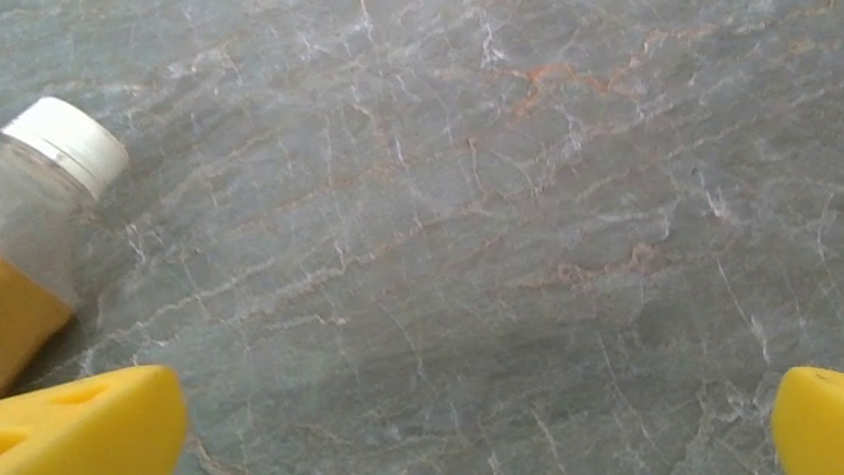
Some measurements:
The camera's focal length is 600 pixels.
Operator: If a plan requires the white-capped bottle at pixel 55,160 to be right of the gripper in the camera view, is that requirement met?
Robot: No
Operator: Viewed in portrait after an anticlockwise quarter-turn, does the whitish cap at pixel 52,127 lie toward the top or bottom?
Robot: Bottom
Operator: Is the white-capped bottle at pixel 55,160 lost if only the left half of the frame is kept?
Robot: No
